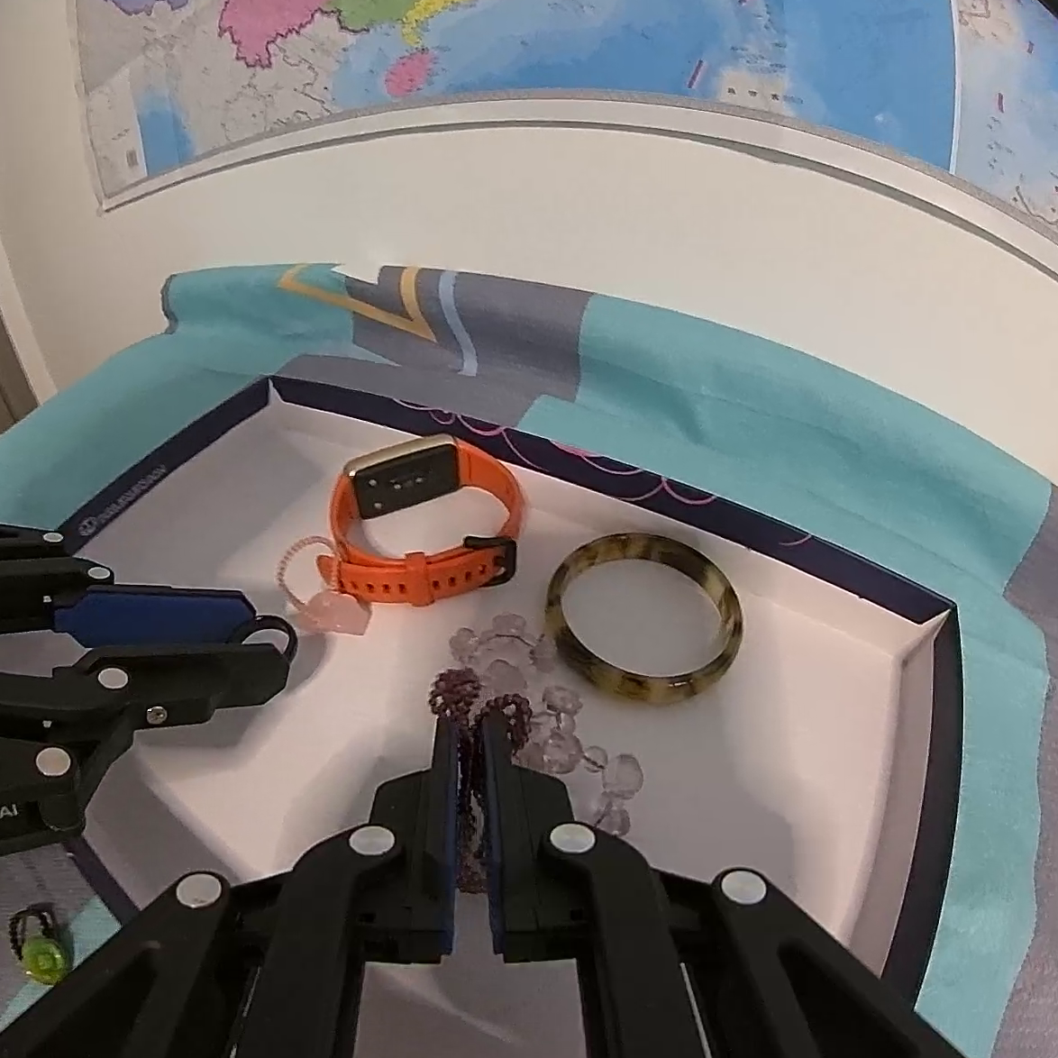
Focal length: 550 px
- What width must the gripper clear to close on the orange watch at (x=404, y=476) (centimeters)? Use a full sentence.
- The width across the orange watch at (x=404, y=476) works out to 6.4 cm.
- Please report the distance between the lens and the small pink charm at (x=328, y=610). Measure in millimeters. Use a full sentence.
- The range from the camera to the small pink charm at (x=328, y=610) is 166 mm.
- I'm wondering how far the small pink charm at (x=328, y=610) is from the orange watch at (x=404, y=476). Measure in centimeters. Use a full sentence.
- The small pink charm at (x=328, y=610) lies at a distance from the orange watch at (x=404, y=476) of about 6.0 cm.
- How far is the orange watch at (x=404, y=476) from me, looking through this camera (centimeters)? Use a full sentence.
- The distance from the camera to the orange watch at (x=404, y=476) is 19.7 cm.
